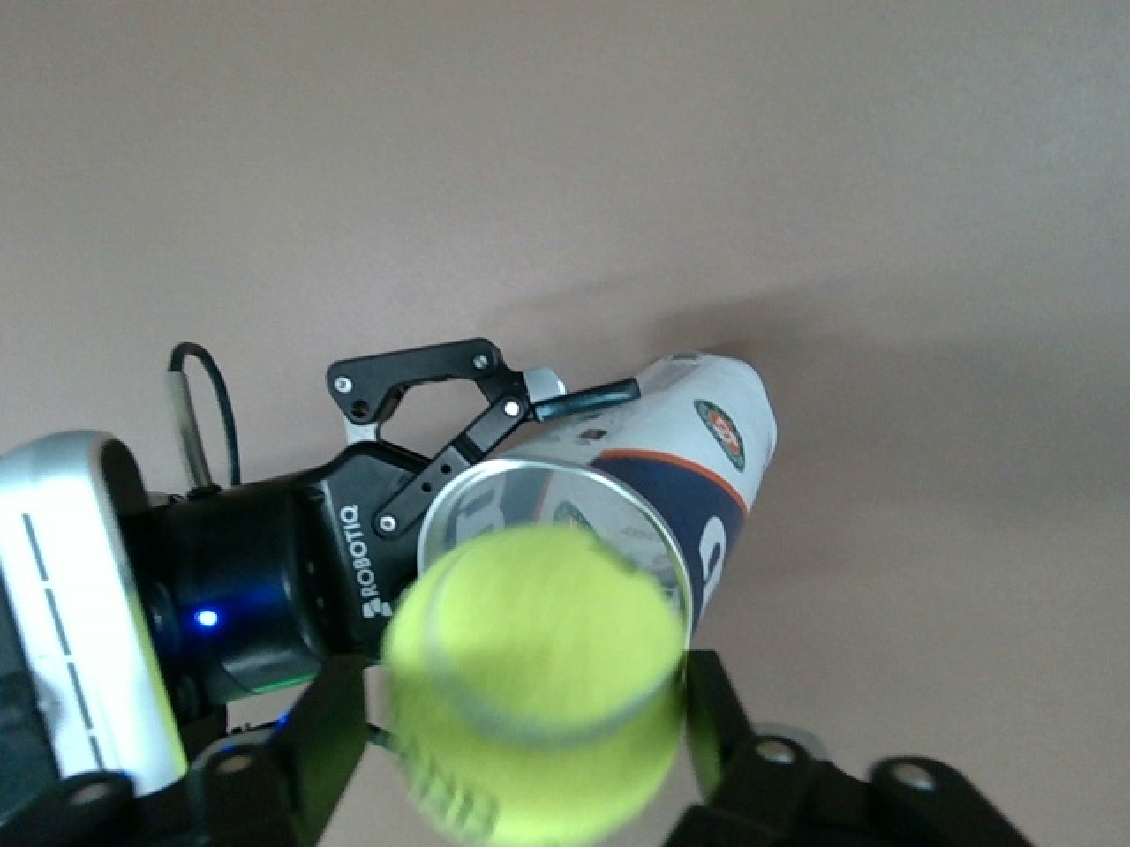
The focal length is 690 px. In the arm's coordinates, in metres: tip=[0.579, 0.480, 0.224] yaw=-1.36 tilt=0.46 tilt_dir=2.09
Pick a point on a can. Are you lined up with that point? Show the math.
Can: at (661, 472)
Going straight down, the gripper lands at: (524, 674)
Offset right in the image ≈ 0.020 m
Offset up in the image ≈ 0.042 m
Image right, in the arm's axes = (cos(yaw), sin(yaw)) = (cos(-1.36), sin(-1.36)) = (0.209, -0.978)
Image up, in the arm's axes = (-sin(yaw), cos(yaw)) = (0.978, 0.209)
Move = offset right × image right + offset up × image up = 0.020 × (0.209, -0.978) + 0.042 × (0.978, 0.209) = (0.045, -0.011) m
Target = tip + move = (0.579, 0.480) + (0.045, -0.011) = (0.624, 0.469) m
Length of the move = √(0.045² + (-0.011)²) = 0.046 m
Lined up (within 0.02 m)? 0.046 ≥ 0.02, so no
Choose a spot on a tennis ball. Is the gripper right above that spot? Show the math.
Tennis ball: at (532, 657)
Going straight down, the gripper lands at: (524, 674)
Offset right in the image ≈ 0.012 m
Offset up in the image ≈ 0.020 m
Image right, in the arm's axes = (cos(yaw), sin(yaw)) = (cos(-1.36), sin(-1.36)) = (0.209, -0.978)
Image up, in the arm's axes = (-sin(yaw), cos(yaw)) = (0.978, 0.209)
Move = offset right × image right + offset up × image up = 0.012 × (0.209, -0.978) + 0.020 × (0.978, 0.209) = (0.022, -0.008) m
Target = tip + move = (0.579, 0.480) + (0.022, -0.008) = (0.601, 0.472) m
Length of the move = √(0.022² + (-0.008)²) = 0.023 m
Lined up (within 0.02 m)? 0.023 ≥ 0.02, so no
